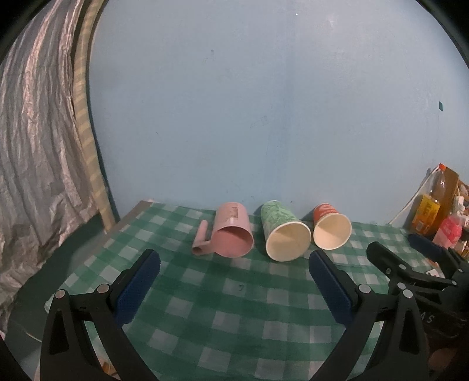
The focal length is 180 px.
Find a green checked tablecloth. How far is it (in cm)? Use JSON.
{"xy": [234, 316], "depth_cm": 21.0}
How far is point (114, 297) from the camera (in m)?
0.057
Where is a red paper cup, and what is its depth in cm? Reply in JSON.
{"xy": [329, 229], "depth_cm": 38.5}
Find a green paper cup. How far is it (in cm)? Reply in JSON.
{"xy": [284, 231], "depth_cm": 35.2}
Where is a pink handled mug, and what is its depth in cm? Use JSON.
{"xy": [232, 234], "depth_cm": 34.6}
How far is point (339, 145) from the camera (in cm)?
35.6
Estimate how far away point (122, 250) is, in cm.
29.2
